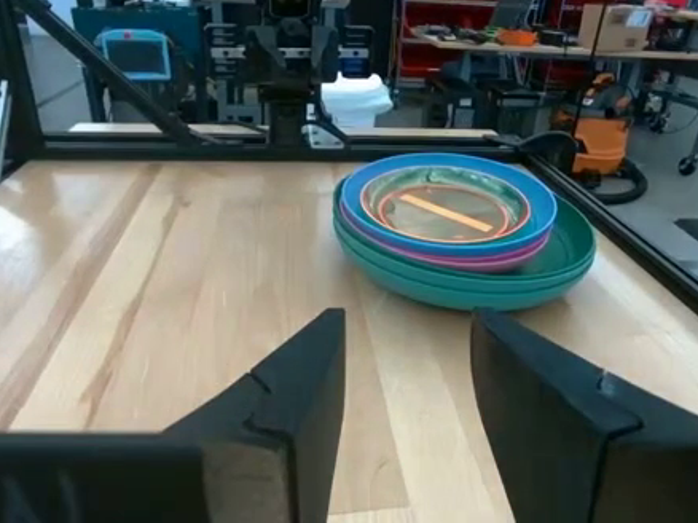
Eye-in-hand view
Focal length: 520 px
Relative to the end effector, the blue plate near (510, 174) falls on the right.
From the hand's current position, the orange bar near (408, 198) is to the right.
From the viewpoint of this photo, the blue plate near (510, 174) is 525 mm away.
